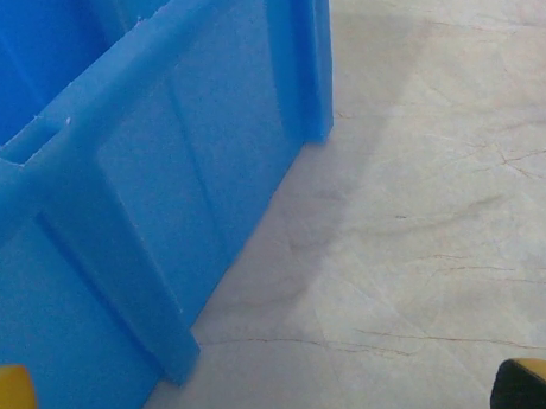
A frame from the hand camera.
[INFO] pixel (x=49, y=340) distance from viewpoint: 0.110 m
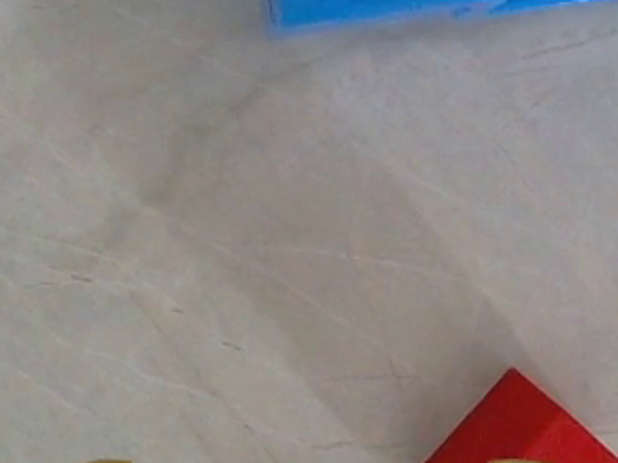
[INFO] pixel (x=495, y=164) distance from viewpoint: 0.205 m
